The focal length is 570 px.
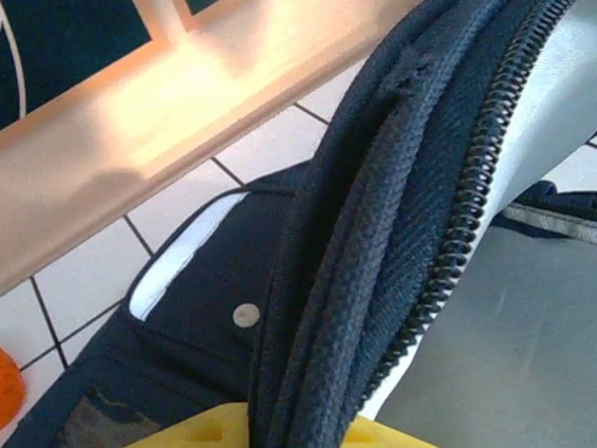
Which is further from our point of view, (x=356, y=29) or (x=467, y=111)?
(x=356, y=29)

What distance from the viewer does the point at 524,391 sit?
0.788 feet

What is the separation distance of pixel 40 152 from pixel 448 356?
0.397 m

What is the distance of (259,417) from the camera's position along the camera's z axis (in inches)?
2.92

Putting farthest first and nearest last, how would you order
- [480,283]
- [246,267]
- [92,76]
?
[92,76] > [246,267] > [480,283]

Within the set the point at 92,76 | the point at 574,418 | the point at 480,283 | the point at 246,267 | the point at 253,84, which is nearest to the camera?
the point at 574,418

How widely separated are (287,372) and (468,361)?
206 mm

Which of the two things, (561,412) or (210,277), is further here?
(210,277)

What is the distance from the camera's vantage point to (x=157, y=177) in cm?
55.6

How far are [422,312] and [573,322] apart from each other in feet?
0.694

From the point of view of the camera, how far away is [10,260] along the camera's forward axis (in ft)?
1.705

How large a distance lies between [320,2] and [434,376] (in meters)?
0.435

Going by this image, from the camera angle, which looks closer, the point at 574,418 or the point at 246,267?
the point at 574,418

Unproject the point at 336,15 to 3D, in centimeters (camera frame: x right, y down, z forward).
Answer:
(3.9, -21.6, 59.3)

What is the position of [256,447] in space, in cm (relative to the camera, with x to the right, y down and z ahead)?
(-0.5, 2.9, 7.2)

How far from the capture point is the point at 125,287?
452 millimetres

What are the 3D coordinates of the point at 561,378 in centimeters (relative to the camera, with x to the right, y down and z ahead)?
(10.8, 6.3, 23.8)

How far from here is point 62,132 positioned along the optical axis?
0.495 m

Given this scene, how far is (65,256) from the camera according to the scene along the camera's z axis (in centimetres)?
50.5

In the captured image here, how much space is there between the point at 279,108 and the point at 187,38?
114 mm

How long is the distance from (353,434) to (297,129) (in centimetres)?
47.0

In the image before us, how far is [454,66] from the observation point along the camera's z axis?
80 millimetres

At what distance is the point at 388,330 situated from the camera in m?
0.068
